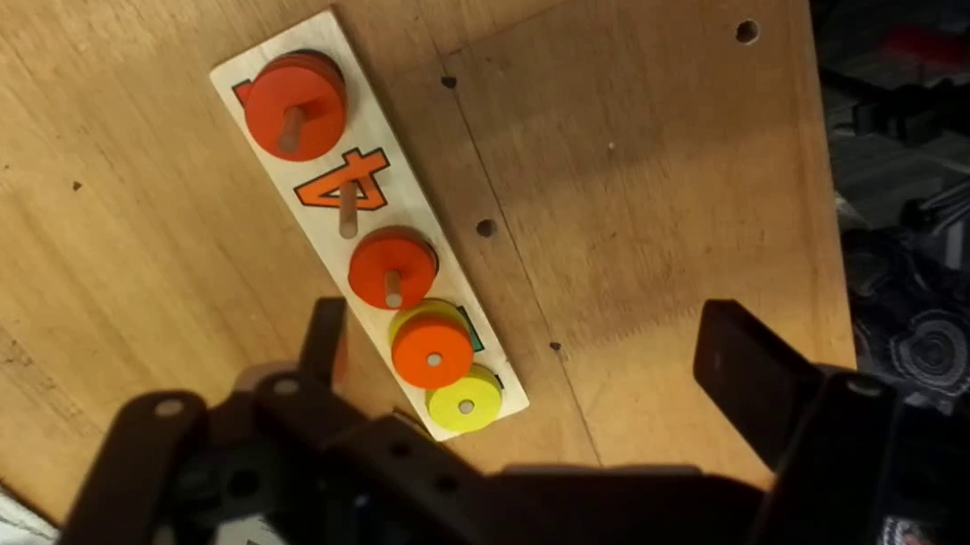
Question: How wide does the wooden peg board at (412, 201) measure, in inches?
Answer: Best guess: 2.2 in.

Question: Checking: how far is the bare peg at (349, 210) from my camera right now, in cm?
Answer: The depth is 26.5 cm.

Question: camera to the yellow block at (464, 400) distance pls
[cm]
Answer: Depth: 31.4 cm.

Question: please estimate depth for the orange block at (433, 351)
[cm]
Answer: Its depth is about 28.8 cm.

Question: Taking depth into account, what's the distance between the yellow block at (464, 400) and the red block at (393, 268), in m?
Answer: approx 0.082 m

